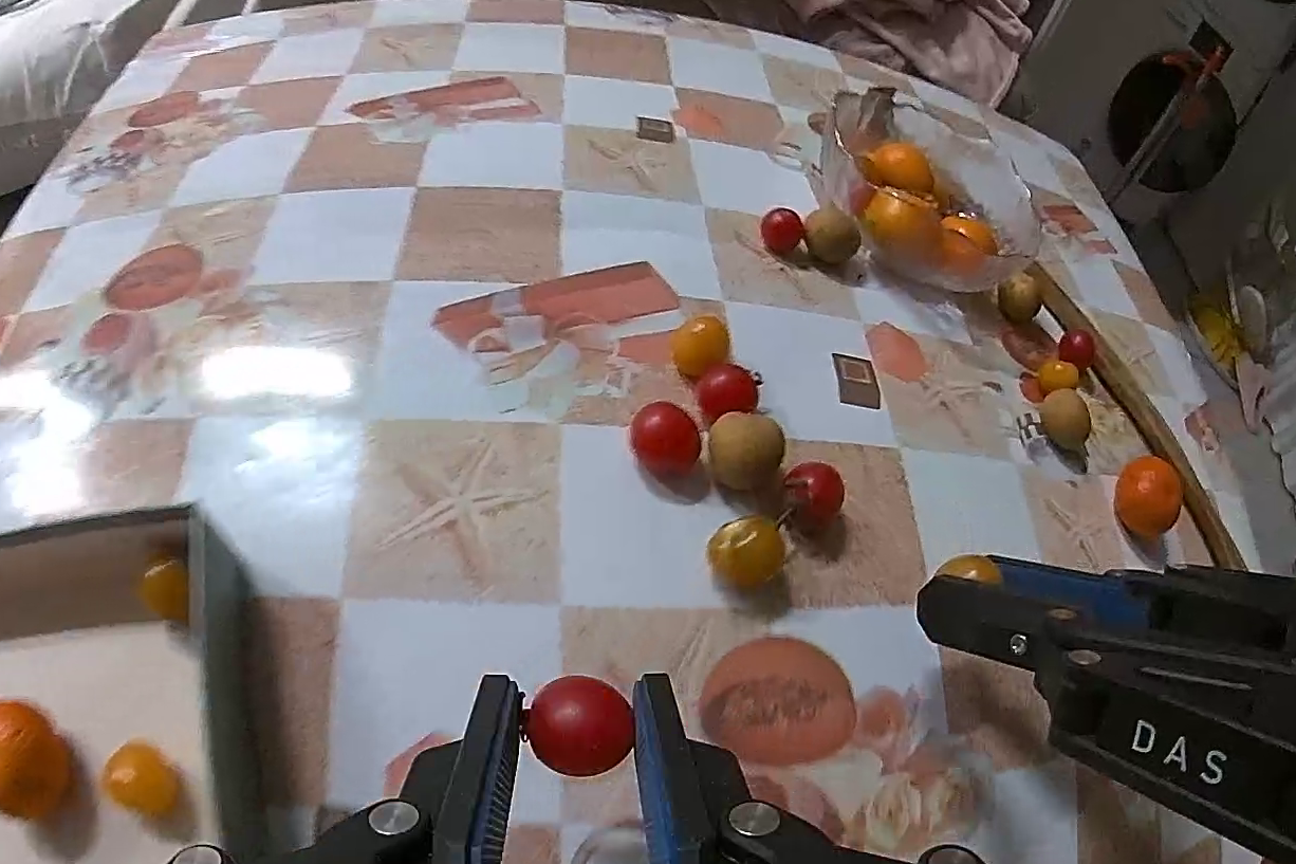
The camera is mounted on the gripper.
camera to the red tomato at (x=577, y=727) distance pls 4.3 in.
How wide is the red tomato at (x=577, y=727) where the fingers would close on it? 0.8 in.
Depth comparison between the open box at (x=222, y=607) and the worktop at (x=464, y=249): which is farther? The worktop.
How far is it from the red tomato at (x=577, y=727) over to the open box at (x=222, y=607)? 4.5 in.
